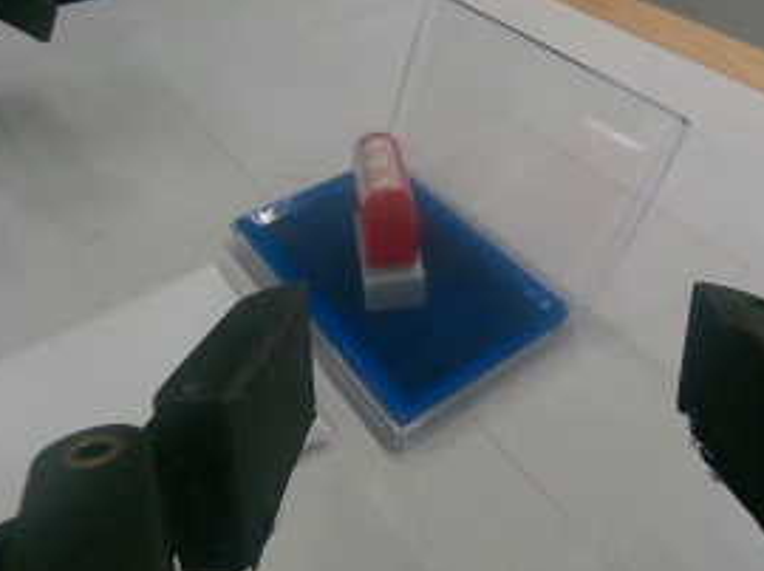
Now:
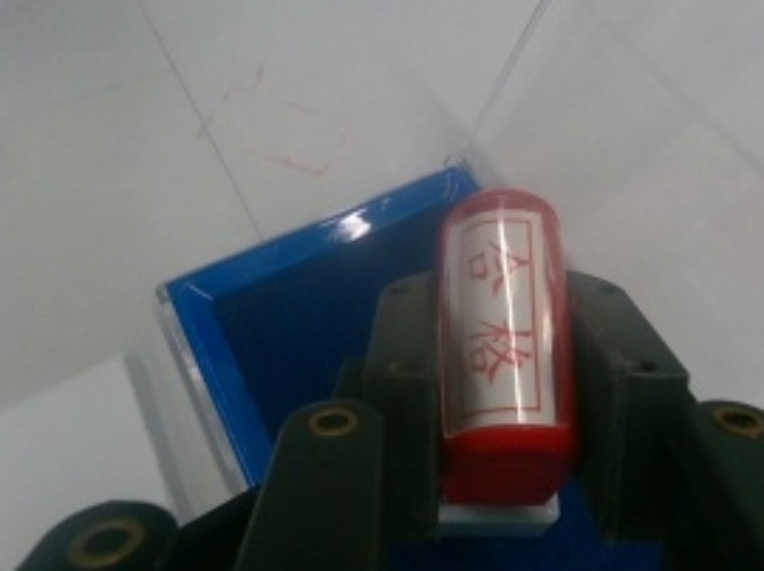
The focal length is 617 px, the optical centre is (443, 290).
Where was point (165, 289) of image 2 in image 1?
[235, 224]
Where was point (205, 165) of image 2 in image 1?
[243, 183]
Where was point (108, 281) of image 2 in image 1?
[198, 237]
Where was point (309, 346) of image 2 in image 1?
[314, 236]
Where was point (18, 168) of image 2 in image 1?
[137, 195]
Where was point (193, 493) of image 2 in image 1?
hidden
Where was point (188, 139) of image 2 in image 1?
[231, 173]
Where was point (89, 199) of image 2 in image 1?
[180, 204]
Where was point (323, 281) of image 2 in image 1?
[318, 211]
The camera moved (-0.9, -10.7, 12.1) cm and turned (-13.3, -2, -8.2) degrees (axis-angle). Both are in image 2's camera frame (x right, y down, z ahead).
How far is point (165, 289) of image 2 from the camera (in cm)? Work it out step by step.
Match in image 1: (235, 224)
Lens distortion: small
Without the rotation = (235, 224) rotated by (13.3, 2, 8.2) degrees = (270, 45)
Disparity in y = 45 - 289 = -244 px
Pixels from centre = 45 - 290 = -245 px
Depth = (focal length · move down - pixels from centre · move ahead) / disparity = (617 · (-10.7) - (-245) · 12.1) / (-244) = (-6601.9 - (-2964.5)) / (-244) = -3637.4 / (-244) = 14.9 cm
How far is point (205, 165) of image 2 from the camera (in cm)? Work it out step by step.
Match in image 1: (243, 183)
Lens distortion: small
Without the rotation = (243, 183) rotated by (13.3, 2, 8.2) degrees = (281, 0)
Disparity in y = 0 - 165 = -165 px
Pixels from centre = 0 - 290 = -290 px
Depth = (focal length · move down - pixels from centre · move ahead) / disparity = (617 · (-10.7) - (-290) · 12.1) / (-165) = (-6601.9 - (-3509)) / (-165) = -3092.9 / (-165) = 18.7 cm
